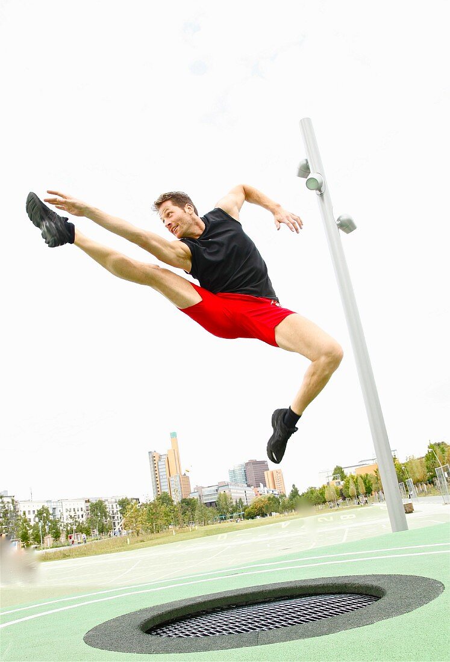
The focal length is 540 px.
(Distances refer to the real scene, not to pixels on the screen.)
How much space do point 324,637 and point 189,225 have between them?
1.90m

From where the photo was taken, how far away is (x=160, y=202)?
9.22 ft

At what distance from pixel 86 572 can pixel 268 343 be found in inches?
315

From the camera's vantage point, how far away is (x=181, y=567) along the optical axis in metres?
9.27

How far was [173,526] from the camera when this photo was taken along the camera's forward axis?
1051 cm

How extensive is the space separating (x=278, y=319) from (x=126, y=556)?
346 inches

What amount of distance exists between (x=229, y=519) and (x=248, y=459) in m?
1.29

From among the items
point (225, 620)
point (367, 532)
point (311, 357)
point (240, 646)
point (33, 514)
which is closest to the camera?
point (240, 646)

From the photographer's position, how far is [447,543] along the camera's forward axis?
382 cm

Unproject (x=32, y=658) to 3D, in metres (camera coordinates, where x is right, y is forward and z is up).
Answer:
(-0.80, 2.25, -1.37)

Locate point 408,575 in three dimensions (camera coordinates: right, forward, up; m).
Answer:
(0.94, 2.76, -1.25)

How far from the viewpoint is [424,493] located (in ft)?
32.9

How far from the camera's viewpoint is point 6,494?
27.7ft

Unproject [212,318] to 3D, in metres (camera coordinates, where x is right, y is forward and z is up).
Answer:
(-0.06, 2.60, 0.06)

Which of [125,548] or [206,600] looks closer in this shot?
[206,600]

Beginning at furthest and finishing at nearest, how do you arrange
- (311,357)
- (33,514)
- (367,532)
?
(33,514) → (367,532) → (311,357)

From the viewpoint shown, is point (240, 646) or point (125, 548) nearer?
point (240, 646)

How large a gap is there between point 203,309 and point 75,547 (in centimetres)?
805

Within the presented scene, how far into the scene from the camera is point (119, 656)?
196 centimetres

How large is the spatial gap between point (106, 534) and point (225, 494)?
8.59ft

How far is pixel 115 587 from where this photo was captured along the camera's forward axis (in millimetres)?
5047

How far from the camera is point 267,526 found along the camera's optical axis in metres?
9.55

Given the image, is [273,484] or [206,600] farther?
[273,484]
